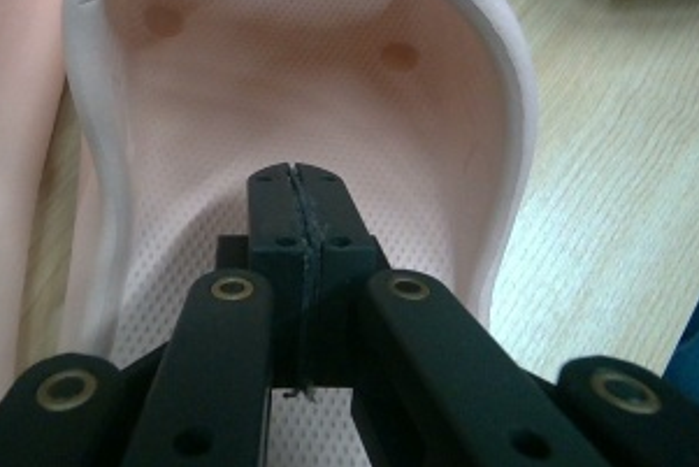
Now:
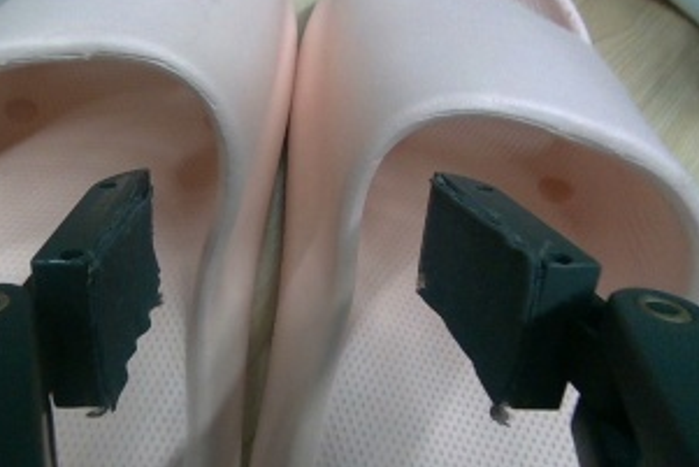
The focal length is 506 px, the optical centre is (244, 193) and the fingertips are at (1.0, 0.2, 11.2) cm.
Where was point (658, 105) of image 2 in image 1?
[536, 16]
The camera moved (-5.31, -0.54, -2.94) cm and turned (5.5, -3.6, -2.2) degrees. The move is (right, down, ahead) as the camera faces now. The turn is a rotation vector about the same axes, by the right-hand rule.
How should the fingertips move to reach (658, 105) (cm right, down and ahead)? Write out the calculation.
Match in image 1: (536, 16)
Lens distortion: small
Without the rotation = (536, 16) rotated by (-5.5, 3.6, 2.2) degrees = (577, 75)
Parallax in x = 577 - 658 = -81 px
Pixels from centre = 577 - 244 = 333 px
Depth = (focal length * move right - pixels from centre * move ahead) / parallax = (506 * (-5.31) - 333 * (-2.94)) / (-81) = (-2686.86 - (-979.02)) / (-81) = -1707.84 / (-81) = 21.1 cm
Right of the camera: about 17.5 cm
Down from the camera: about -3.7 cm
From the fingertips = (right, down, depth) - fingertips = (17.5, -3.7, 21.1) - (1.0, 0.2, 11.2) = (16.5, -3.9, 9.9) cm
Would closing now pinch that exact spot? no
